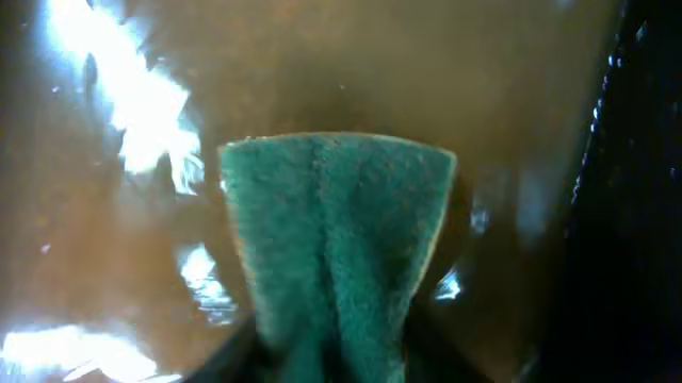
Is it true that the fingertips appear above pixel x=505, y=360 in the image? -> Yes.
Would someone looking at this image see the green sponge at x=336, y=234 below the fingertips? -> No.
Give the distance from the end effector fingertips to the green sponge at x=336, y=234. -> Distance is 2.5 cm.
